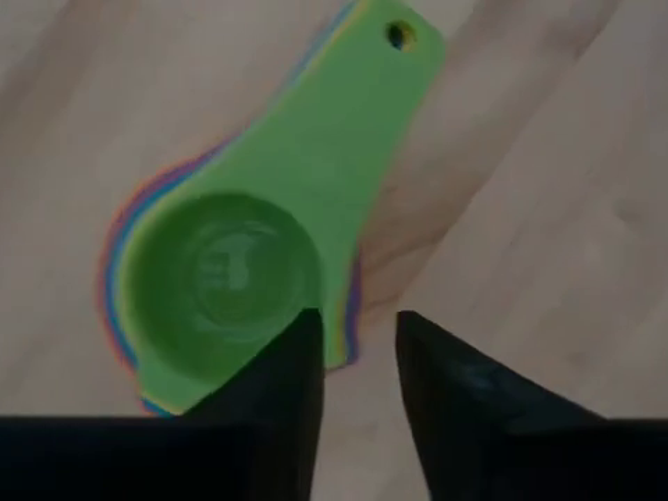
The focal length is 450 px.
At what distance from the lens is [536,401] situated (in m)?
0.06

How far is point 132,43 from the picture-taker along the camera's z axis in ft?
0.59

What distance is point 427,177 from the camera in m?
0.19

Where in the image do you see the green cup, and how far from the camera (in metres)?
(231, 284), 0.131 metres

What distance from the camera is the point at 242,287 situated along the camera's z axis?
132mm

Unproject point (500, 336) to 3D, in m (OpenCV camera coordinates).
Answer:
(0.073, 0.038, 0.199)

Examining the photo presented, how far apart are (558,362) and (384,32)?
0.16m

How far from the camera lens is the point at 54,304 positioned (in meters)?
0.18

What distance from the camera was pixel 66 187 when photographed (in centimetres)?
18.0

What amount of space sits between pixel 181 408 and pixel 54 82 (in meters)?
0.14

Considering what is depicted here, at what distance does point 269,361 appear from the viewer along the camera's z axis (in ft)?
0.24

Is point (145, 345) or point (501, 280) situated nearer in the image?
point (145, 345)

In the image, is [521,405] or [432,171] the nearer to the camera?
[521,405]

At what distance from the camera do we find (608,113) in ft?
0.65

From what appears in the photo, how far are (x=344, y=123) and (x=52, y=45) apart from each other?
0.442 ft

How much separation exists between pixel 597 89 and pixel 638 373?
128mm

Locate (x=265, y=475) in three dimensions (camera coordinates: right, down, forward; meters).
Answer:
(-0.007, 0.021, 0.043)

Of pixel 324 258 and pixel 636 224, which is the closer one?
pixel 324 258
